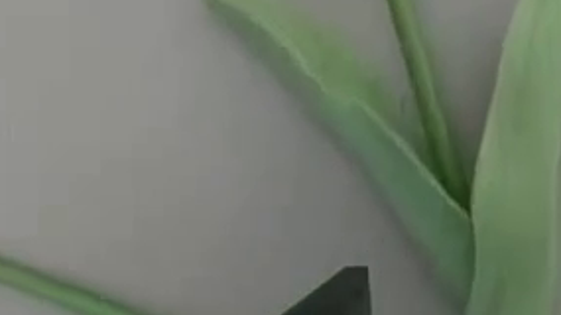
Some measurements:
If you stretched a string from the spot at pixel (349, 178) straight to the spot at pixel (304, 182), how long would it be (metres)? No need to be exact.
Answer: 0.01 meters
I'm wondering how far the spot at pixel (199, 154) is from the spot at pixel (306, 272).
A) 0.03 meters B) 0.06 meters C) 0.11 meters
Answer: A
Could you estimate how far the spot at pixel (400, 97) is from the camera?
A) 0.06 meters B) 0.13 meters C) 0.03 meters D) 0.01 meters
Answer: B
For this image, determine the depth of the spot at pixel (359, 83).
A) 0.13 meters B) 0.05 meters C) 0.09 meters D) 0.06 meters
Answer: A
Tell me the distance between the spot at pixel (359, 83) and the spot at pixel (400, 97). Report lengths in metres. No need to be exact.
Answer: 0.01 meters
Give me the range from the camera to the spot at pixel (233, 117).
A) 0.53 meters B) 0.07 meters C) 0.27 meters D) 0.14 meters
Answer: D
